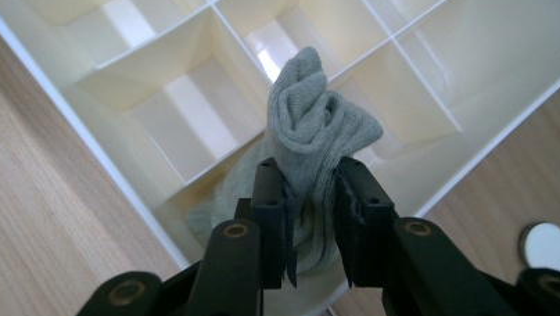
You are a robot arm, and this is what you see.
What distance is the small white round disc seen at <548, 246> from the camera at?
7.7 inches
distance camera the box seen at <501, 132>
4.6 inches
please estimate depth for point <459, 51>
7.3 inches
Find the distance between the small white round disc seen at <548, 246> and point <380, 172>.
5.1 inches
